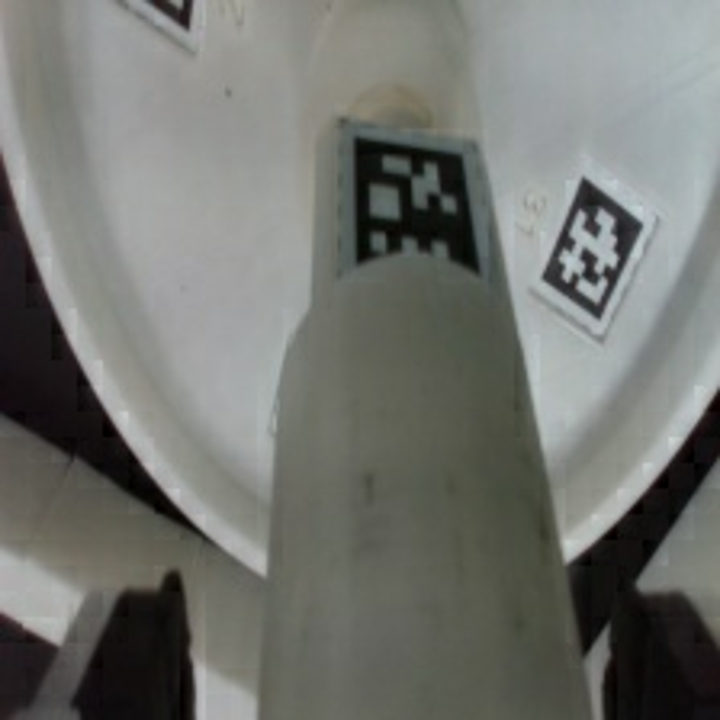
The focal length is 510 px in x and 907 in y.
> Of the leg located at <403, 451> and the disc located at <178, 258>, is the latter farther from the camera? (Y/N)
Y
> How far into the scene is pixel <204, 335>, counting from the camera?
163 mm
> what's the real distance the leg located at <403, 451> to the disc located at <178, 258>
115 mm
> Under 330 mm from the camera, pixel <589, 200>? (Y/N)
Y
> Report the depth value at pixel <120, 49>.
135 mm
